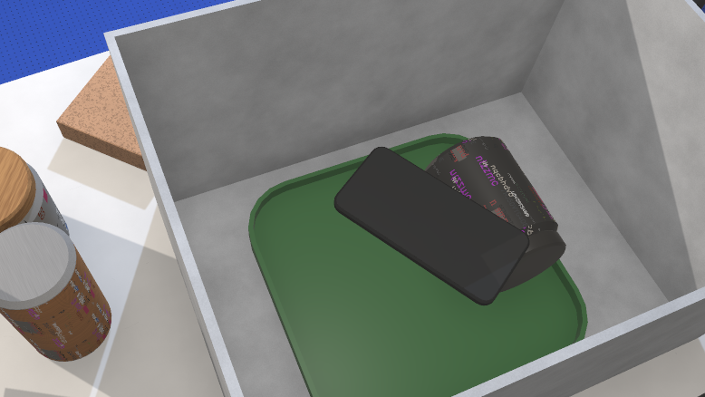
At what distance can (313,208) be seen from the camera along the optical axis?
0.63 metres

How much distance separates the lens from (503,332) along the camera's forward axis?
58.4 centimetres

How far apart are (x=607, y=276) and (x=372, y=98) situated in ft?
0.88

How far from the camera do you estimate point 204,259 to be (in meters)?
0.60

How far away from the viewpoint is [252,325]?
0.57 m

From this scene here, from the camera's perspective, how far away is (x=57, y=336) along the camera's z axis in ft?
1.61

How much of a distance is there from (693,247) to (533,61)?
0.775 feet

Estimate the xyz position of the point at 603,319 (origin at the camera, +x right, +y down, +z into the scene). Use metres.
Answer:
(0.221, 0.107, 0.602)

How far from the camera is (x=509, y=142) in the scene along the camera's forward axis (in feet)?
2.27

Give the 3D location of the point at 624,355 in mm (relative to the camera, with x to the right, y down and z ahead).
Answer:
(185, 107, 464)

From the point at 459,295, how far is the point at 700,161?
21.8 cm

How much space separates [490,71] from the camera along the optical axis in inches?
26.28

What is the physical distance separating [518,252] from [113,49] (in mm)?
324

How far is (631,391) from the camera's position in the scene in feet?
1.88

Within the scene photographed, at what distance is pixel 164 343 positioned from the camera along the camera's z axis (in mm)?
558

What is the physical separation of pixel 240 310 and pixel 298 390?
0.08m

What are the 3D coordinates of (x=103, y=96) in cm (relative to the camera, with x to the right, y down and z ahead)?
(-24.0, -9.9, 64.8)
